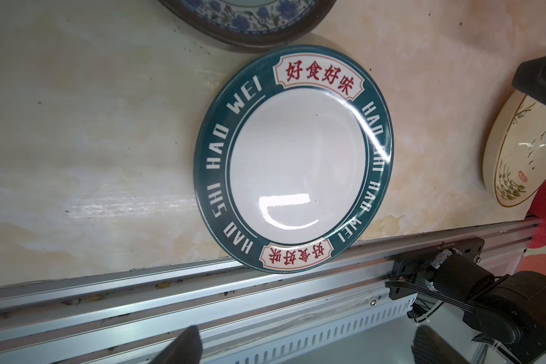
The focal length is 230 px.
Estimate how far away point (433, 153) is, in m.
0.281
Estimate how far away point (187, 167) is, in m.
0.173
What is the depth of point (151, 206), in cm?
17.2
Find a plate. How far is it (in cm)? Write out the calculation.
Pixel: (295, 144)
Edge pixels: (293, 46), (293, 271)
Size in the image = 271 - 46 = 225 px
True size ~ 17.7 cm
Depth = focal length * true size / size in the image = 230 * 17.7 / 225 = 18.1 cm
